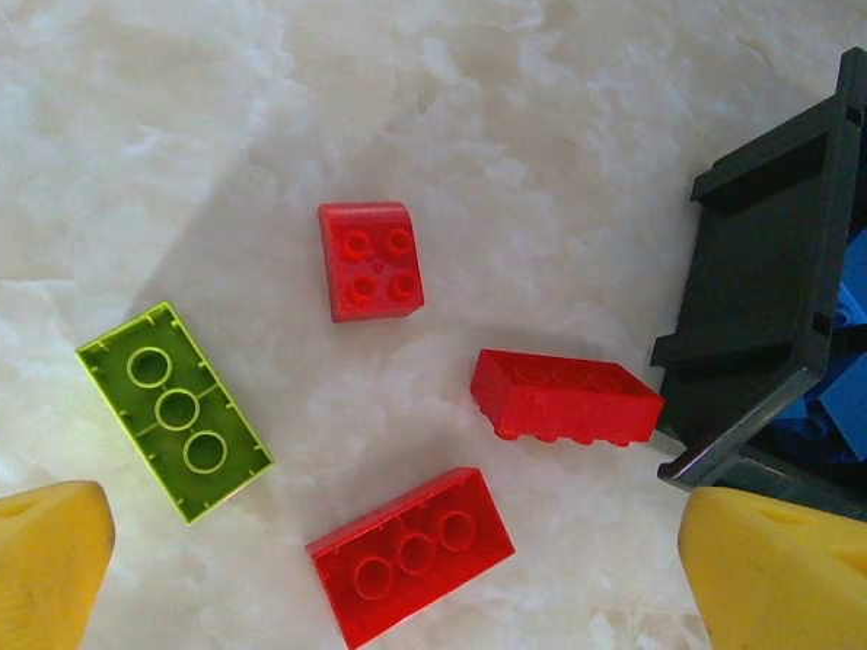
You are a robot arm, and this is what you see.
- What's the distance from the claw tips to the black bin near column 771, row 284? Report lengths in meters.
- around 0.197 meters
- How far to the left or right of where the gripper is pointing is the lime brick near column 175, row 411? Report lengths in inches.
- left: 2.8 inches
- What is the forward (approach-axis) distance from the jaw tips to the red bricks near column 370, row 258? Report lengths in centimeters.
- around 12.8 centimeters
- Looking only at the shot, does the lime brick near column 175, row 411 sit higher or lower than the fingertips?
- higher
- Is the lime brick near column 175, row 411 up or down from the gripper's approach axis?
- down
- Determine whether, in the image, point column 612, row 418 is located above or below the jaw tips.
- above
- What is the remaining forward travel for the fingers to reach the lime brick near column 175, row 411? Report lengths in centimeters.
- around 8.0 centimeters
